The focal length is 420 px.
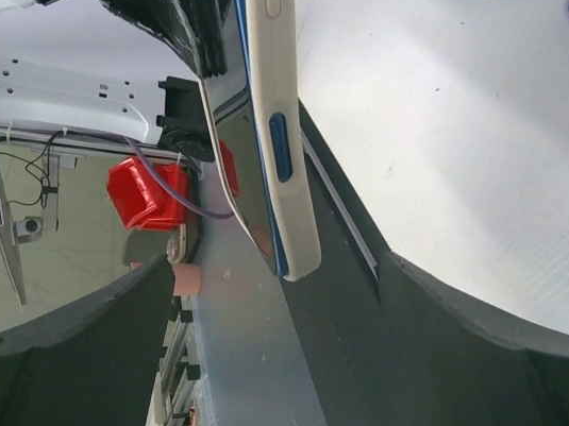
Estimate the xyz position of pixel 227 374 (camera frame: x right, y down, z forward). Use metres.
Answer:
(-0.090, 0.251, 0.642)

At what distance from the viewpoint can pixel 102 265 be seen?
281.9cm

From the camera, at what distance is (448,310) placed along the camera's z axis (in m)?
0.091

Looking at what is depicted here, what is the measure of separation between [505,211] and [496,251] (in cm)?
2.4

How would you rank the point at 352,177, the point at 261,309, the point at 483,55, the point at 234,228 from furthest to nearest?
the point at 234,228 > the point at 261,309 > the point at 352,177 > the point at 483,55

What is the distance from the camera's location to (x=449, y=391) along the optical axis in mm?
89

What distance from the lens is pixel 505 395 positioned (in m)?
0.067

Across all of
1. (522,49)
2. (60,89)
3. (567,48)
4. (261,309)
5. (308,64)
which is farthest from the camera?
(261,309)

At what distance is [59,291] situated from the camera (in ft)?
8.504

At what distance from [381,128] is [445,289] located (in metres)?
0.263

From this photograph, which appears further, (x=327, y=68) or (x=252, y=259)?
(x=252, y=259)

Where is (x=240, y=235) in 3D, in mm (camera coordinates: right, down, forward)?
(-66, 34, 630)

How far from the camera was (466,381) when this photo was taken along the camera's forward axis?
8.1 centimetres

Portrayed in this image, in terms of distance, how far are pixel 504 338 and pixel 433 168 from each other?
235mm

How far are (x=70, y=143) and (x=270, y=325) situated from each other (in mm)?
554

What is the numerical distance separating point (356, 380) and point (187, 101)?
0.349 metres

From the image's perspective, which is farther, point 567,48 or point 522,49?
point 522,49

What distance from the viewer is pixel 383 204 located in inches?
13.36

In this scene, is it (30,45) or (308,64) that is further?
(30,45)

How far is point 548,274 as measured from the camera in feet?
0.703

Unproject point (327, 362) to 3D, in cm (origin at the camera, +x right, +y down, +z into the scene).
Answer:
(3.9, 14.0, 38.6)

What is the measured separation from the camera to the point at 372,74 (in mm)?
367

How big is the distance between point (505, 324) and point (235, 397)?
0.582 meters
